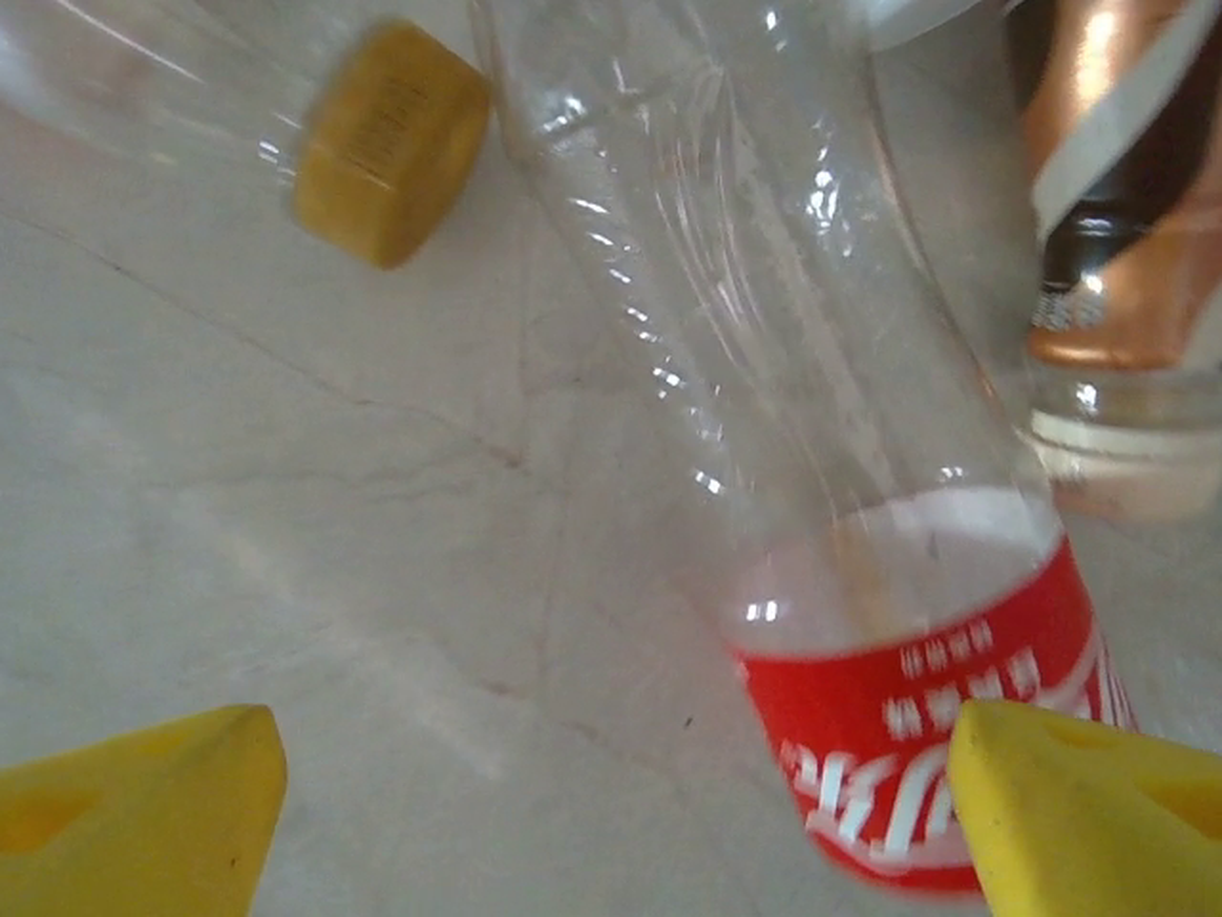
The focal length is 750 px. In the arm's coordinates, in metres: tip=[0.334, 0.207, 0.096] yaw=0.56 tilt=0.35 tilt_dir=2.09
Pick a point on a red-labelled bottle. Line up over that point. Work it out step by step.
Red-labelled bottle: pixel (841, 574)
Spot straight below the gripper: (607, 579)
Gap right in the image ≈ 0.038 m
Gap up in the image ≈ 0.013 m
Image right, in the arm's axes = (cos(yaw), sin(yaw)) = (cos(0.56), sin(0.56)) = (0.847, 0.531)
Image up, in the arm's axes = (-sin(yaw), cos(yaw)) = (-0.531, 0.847)
Move = gap right * image right + gap up * image up = 0.038 * (0.847, 0.531) + 0.013 * (-0.531, 0.847) = (0.025, 0.031) m
New position = tip + move = (0.334, 0.207) + (0.025, 0.031) = (0.359, 0.238) m
Distance to move = sqrt(0.025^2 + 0.031^2) = 0.040 m
Lined up already (within 0.02 m)? 0.040 >= 0.02, so no
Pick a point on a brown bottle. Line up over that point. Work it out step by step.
Brown bottle: pixel (1117, 230)
Spot straight below the gripper: (607, 579)
Gap right in the image ≈ 0.085 m
Gap up in the image ≈ 0.068 m
Image right, in the arm's axes = (cos(yaw), sin(yaw)) = (cos(0.56), sin(0.56)) = (0.847, 0.531)
Image up, in the arm's axes = (-sin(yaw), cos(yaw)) = (-0.531, 0.847)
Move = gap right * image right + gap up * image up = 0.085 * (0.847, 0.531) + 0.068 * (-0.531, 0.847) = (0.036, 0.103) m
New position = tip + move = (0.334, 0.207) + (0.036, 0.103) = (0.370, 0.310) m
Distance to move = sqrt(0.036^2 + 0.103^2) = 0.109 m
Lined up already (within 0.02 m)? 0.109 >= 0.02, so no
